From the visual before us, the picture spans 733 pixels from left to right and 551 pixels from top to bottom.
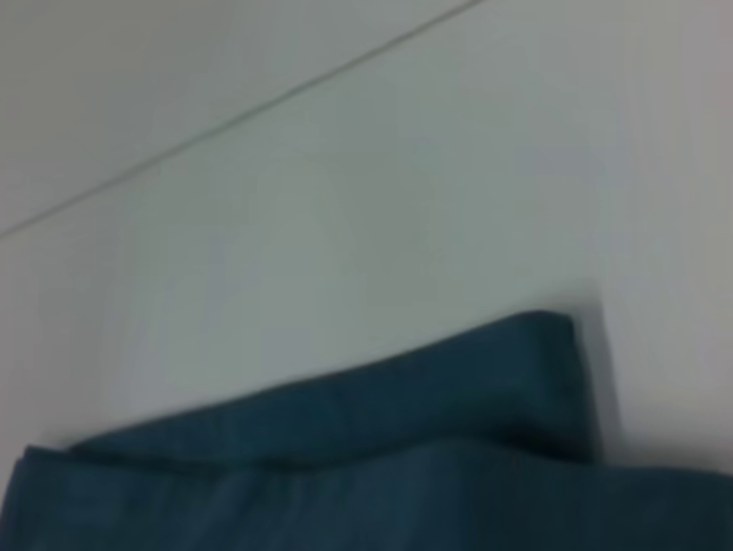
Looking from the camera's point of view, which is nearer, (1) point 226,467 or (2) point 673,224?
(2) point 673,224

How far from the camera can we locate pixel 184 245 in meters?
0.378

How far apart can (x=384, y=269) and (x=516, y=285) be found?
0.049 metres

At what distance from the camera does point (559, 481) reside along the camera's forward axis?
23.3 centimetres

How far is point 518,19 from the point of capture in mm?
310

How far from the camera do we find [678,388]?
243mm

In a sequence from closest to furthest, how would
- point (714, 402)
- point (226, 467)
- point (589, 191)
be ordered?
point (714, 402)
point (589, 191)
point (226, 467)

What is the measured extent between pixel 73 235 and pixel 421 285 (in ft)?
0.649

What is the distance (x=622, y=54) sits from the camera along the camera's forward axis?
0.925 feet

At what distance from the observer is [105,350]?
0.388 m

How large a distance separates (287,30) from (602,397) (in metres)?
0.202

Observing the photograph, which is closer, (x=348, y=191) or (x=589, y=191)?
(x=589, y=191)

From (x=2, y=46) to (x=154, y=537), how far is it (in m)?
0.327

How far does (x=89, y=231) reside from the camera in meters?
0.422

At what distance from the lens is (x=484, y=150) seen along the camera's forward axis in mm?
301

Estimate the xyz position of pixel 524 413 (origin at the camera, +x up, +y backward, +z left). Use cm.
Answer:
(-3.7, -26.0, -4.2)

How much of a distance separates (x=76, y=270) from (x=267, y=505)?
17.2 centimetres

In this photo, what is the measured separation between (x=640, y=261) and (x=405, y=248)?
0.256ft

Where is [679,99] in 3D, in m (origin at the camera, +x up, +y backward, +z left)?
(0.048, -0.266, -0.085)

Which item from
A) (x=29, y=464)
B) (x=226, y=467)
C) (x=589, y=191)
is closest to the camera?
(x=589, y=191)

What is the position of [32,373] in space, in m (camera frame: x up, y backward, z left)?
(-0.043, -0.414, 0.145)

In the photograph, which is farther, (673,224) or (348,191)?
(348,191)

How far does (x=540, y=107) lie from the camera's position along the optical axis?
0.294 metres
